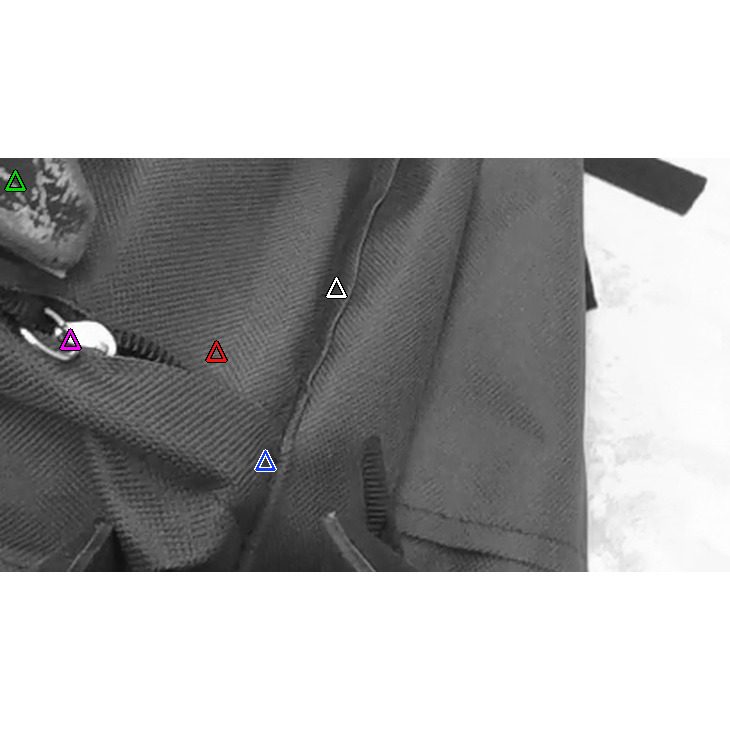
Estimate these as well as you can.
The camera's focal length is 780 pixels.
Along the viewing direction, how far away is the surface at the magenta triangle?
134 millimeters or so.
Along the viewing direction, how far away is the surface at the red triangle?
Depth: 154 millimeters.
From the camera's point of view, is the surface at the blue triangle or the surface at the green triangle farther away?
The more distant is the surface at the blue triangle.
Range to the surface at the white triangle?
It's about 181 millimeters away.
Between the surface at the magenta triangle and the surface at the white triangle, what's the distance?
Looks like 68 millimeters.
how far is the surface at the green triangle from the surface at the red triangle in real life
My estimate is 54 millimeters.
